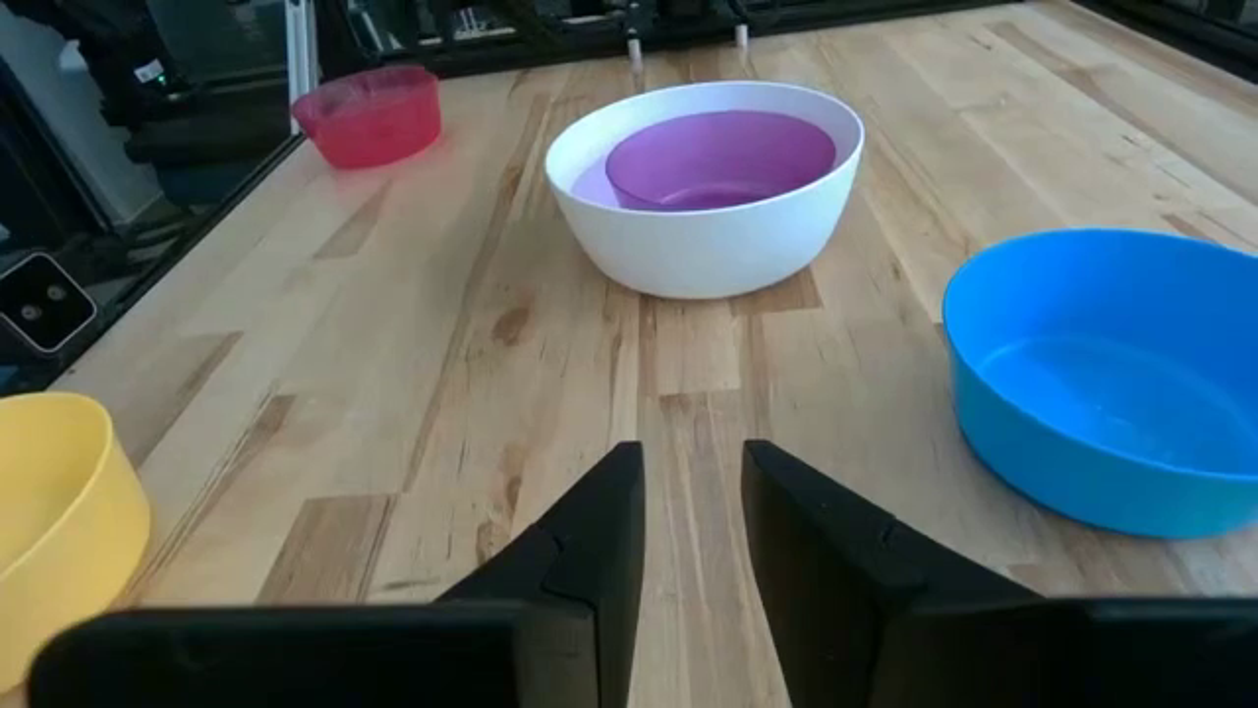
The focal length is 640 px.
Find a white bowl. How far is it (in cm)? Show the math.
Pixel: (718, 252)
Edges: (559, 202), (851, 179)
Apparent size = sqrt((851 - 559)^2 + (202 - 179)^2) = 293 px
Real size: about 13.7 cm
Distance from the camera = focal length * real size / apparent size = 640 * 13.7 / 293 = 29.9 cm
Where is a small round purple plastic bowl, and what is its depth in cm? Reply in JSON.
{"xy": [728, 158], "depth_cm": 39.2}
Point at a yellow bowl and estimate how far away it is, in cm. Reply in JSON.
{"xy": [89, 518], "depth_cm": 21.4}
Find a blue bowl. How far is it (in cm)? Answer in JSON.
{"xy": [1103, 315], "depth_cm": 25.4}
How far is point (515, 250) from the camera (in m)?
0.390
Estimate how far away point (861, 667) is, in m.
0.063
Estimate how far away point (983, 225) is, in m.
0.345
